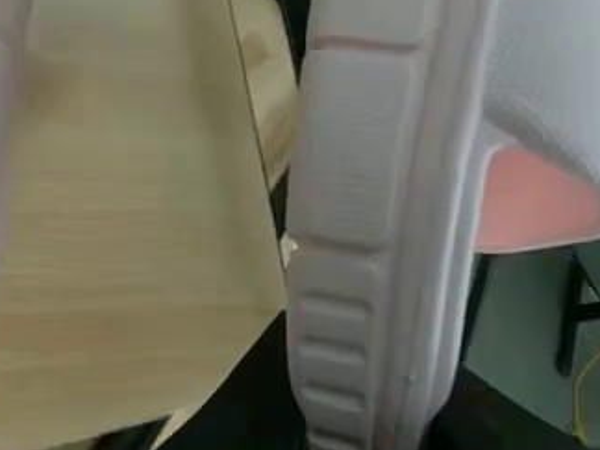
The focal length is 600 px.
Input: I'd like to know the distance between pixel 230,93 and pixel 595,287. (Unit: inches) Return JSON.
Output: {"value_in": 145.4}
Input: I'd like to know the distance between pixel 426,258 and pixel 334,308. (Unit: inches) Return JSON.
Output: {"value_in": 0.5}
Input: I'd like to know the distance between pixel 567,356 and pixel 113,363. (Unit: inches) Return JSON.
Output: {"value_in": 127.0}
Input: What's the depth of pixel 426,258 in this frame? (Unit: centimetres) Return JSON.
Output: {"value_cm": 6.6}
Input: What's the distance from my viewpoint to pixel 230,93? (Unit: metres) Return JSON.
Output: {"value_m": 0.235}
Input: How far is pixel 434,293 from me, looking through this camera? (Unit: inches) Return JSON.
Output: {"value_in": 2.6}
